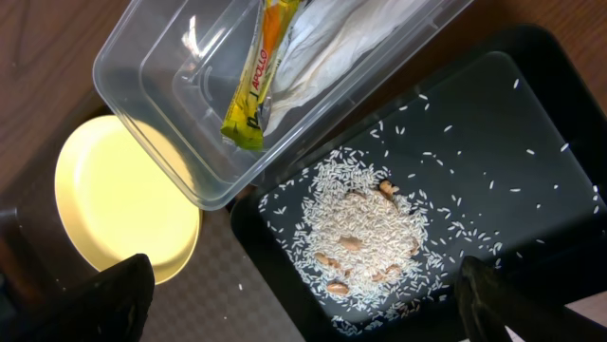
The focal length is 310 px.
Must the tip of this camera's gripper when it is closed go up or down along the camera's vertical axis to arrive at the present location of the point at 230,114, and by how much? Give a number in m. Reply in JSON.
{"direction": "up", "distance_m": 0.077}

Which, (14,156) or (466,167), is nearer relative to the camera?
(466,167)

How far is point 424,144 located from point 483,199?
0.065m

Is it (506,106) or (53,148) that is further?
(53,148)

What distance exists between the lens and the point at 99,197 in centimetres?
35.2

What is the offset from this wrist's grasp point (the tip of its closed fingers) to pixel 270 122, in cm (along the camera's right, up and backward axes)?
(-2.4, 7.3, -15.3)

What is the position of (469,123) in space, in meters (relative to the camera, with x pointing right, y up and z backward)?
(0.132, 0.037, -0.241)

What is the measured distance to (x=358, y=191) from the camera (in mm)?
272

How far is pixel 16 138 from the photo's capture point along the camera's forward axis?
37.6cm

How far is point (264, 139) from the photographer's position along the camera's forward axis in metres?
0.242

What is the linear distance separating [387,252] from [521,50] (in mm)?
187

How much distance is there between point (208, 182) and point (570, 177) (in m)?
0.268

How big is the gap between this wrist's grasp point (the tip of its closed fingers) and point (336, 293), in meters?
0.221

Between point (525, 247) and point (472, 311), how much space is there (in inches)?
8.31

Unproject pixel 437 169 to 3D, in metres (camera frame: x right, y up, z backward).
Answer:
(0.113, 0.000, -0.253)

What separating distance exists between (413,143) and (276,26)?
0.145 metres

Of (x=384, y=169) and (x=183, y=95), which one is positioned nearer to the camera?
(x=384, y=169)

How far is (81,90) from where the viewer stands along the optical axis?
33.6 cm

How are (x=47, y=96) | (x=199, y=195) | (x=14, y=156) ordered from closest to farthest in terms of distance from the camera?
(x=199, y=195) → (x=47, y=96) → (x=14, y=156)

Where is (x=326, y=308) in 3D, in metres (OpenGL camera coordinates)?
(0.026, -0.137, -0.303)

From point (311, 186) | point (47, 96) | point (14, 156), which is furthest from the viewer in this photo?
point (14, 156)

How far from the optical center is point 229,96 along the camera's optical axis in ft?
0.941

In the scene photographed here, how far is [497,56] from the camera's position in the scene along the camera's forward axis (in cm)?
22.7

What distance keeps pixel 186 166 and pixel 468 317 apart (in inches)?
7.36

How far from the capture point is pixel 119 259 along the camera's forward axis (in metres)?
0.355

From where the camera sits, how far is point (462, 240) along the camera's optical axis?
0.257 m

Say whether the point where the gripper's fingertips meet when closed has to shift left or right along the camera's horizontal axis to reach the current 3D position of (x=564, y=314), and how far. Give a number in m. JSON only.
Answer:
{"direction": "right", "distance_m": 0.056}
